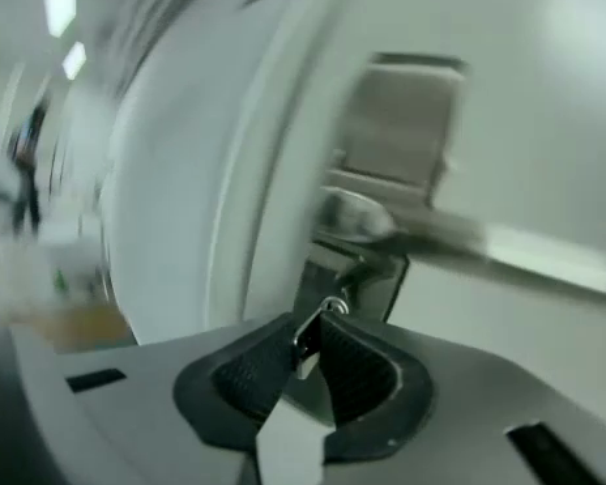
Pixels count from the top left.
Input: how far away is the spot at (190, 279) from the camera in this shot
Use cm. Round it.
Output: about 34 centimetres
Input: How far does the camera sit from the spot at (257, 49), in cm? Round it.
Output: about 24 centimetres
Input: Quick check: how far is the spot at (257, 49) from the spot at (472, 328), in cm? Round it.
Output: about 44 centimetres
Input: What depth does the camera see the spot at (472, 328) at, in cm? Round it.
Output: about 10 centimetres
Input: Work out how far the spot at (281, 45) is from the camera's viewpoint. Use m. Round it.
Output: about 0.19 metres
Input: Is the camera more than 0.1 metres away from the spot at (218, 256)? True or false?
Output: true
